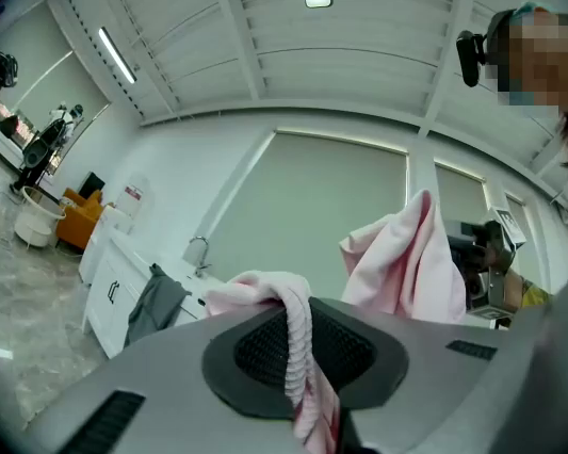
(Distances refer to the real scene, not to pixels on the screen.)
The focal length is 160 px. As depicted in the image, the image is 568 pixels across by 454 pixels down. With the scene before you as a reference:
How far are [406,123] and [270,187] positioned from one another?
1.67 metres

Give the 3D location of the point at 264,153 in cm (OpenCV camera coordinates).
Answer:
(-22.4, -81.4, 170.0)

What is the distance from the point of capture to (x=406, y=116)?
109.6 centimetres

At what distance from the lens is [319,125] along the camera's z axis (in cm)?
152.6

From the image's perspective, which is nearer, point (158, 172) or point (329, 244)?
point (329, 244)

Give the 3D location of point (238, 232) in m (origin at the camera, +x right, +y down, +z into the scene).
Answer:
(-0.387, 0.051, 1.346)

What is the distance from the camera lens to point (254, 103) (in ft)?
5.62

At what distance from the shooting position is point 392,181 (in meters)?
1.23

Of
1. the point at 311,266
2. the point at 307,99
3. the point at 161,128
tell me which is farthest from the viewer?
the point at 161,128

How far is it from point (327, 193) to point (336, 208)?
162mm

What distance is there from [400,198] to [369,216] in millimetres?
357

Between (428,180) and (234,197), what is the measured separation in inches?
69.01

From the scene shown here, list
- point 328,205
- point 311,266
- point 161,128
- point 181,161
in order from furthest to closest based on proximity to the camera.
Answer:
point 161,128
point 181,161
point 328,205
point 311,266

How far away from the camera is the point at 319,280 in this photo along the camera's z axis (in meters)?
1.06

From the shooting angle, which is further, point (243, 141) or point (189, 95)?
point (189, 95)

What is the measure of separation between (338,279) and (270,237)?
0.60 metres

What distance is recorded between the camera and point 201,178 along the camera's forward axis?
1522 mm

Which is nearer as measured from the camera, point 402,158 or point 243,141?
point 402,158

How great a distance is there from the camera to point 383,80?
103.3 centimetres

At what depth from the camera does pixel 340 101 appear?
1306mm

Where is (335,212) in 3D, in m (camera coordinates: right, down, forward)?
(0.406, -0.114, 1.233)

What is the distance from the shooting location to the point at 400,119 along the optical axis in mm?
1160

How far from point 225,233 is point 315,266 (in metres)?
0.81
